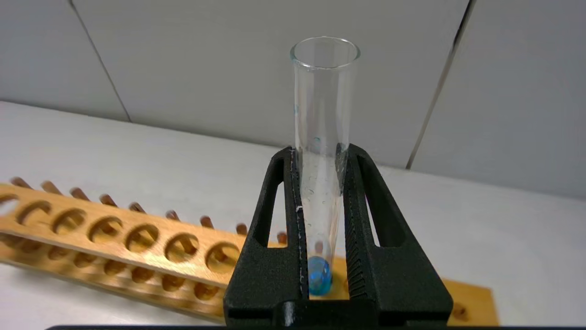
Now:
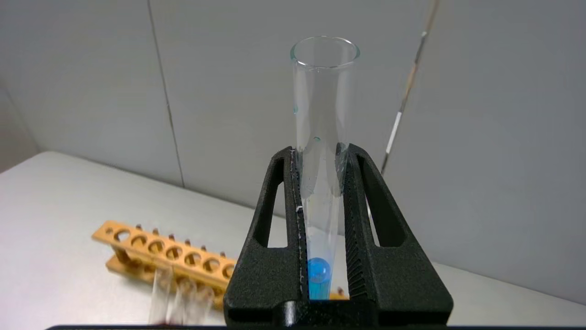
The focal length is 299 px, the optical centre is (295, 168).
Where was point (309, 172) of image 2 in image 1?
moved
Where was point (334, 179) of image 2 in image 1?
moved
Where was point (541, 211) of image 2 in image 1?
out of view
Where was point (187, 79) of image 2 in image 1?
out of view
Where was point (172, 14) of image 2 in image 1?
out of view
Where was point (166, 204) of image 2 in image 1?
[101, 148]
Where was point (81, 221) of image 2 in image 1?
out of view
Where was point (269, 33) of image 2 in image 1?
out of view
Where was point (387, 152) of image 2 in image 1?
out of view
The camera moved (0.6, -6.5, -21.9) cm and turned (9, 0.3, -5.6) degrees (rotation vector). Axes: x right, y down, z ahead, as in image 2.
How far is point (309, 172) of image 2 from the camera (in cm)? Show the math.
Same point in image 1: it moved, so can't triangulate
Estimated depth ≈ 12.4 cm
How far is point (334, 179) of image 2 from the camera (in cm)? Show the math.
Same point in image 1: it moved, so can't triangulate
Estimated depth ≈ 12.6 cm
